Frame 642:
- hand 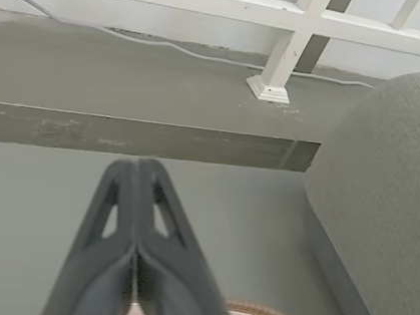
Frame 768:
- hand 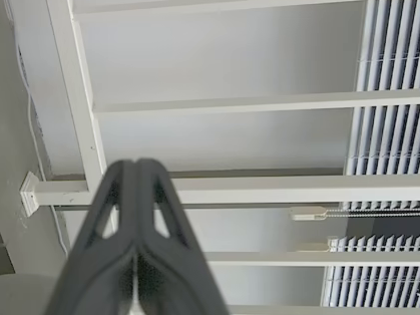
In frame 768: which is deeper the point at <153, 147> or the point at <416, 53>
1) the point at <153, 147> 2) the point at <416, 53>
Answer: 1
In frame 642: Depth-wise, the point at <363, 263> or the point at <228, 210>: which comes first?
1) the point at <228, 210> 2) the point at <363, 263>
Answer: 2
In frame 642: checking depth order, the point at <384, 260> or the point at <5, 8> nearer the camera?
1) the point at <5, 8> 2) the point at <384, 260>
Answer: 2
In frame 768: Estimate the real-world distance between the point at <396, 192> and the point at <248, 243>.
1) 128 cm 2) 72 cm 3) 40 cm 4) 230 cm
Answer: 3
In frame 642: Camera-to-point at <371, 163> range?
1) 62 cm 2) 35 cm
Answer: 1
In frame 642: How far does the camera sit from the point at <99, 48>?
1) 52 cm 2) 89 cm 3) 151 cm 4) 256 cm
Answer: 2
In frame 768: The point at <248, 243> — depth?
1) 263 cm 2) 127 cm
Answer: 2
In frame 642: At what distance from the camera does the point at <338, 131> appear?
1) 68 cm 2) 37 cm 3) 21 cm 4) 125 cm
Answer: 1
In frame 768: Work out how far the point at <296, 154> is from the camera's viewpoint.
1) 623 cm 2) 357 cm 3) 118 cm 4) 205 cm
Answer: 3
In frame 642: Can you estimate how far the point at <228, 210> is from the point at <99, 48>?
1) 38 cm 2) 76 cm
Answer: 1
